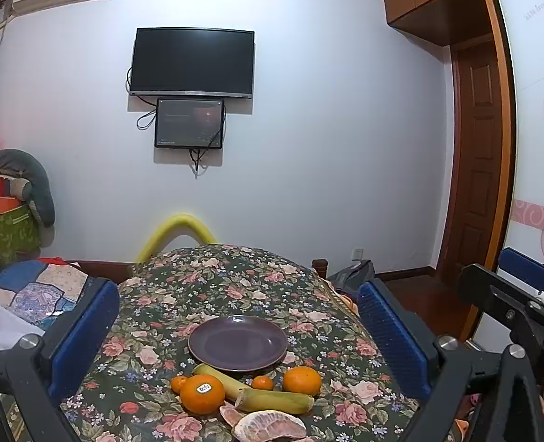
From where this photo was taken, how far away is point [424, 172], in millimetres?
Point [424, 172] sits about 2125mm away.
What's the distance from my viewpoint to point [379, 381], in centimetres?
About 47cm.
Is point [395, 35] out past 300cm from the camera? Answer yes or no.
No
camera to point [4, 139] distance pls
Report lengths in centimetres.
The depth is 127cm.
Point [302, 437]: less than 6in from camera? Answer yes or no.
No
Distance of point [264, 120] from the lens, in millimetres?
Depth: 1713mm.
